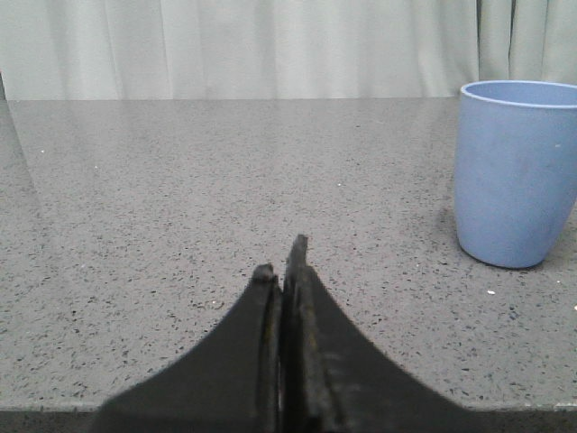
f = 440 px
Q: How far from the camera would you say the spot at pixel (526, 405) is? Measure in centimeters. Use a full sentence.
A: The spot at pixel (526, 405) is at a depth of 18.7 centimeters.
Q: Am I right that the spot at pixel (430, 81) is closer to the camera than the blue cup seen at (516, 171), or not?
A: Nope
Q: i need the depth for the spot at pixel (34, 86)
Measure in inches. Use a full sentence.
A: Relative to the camera, the spot at pixel (34, 86) sits at a depth of 30.1 inches.
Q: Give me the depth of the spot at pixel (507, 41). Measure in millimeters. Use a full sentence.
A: The spot at pixel (507, 41) appears at a camera distance of 728 millimeters.
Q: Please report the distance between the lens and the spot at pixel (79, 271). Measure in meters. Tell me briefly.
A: The depth of the spot at pixel (79, 271) is 0.284 meters.
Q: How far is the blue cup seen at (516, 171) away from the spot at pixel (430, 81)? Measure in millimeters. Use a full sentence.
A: The distance from the blue cup seen at (516, 171) to the spot at pixel (430, 81) is 557 millimeters.
